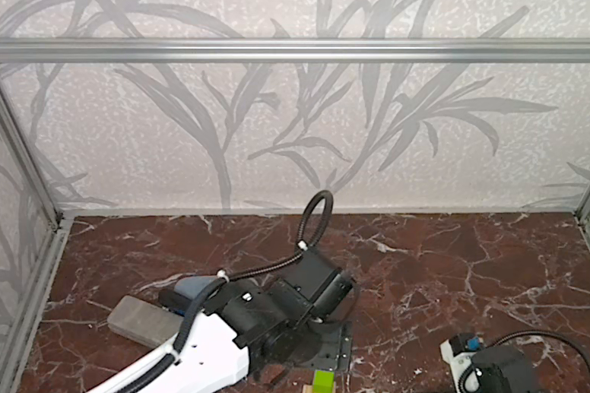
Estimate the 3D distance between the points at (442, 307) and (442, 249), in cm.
15.5
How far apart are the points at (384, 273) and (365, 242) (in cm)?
9.1
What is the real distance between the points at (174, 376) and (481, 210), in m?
0.985
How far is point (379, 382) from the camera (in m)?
0.980
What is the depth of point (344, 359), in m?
0.709
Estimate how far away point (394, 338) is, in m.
1.039
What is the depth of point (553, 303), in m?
1.093
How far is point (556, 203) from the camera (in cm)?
128.6
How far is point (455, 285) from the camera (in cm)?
112.2
